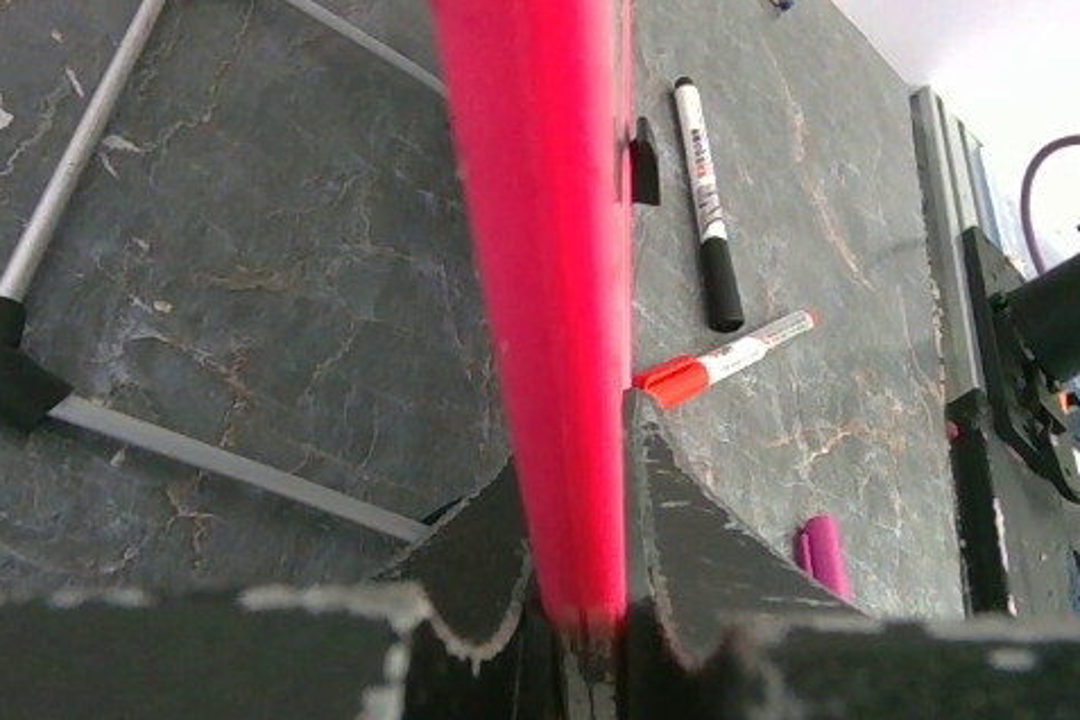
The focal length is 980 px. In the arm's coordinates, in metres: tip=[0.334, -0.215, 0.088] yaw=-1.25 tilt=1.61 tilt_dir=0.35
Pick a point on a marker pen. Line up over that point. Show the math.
Marker pen: at (689, 374)
Going straight down, the gripper lands at: (327, 606)
Offset right in the image ≈ 0.107 m
Offset up in the image ≈ 0.110 m
Image right, in the arm's axes = (cos(yaw), sin(yaw)) = (cos(-1.25), sin(-1.25)) = (0.315, -0.949)
Image up, in the arm's axes = (-sin(yaw), cos(yaw)) = (0.949, 0.315)
Move = offset right * image right + offset up * image up = 0.107 * (0.315, -0.949) + 0.110 * (0.949, 0.315) = (0.138, -0.067) m
Target = tip + move = (0.334, -0.215) + (0.138, -0.067) = (0.472, -0.282) m
Distance to move = sqrt(0.138^2 + (-0.067)^2) = 0.153 m
Lined up before moving (within 0.02 m)? 0.153 >= 0.02, so no
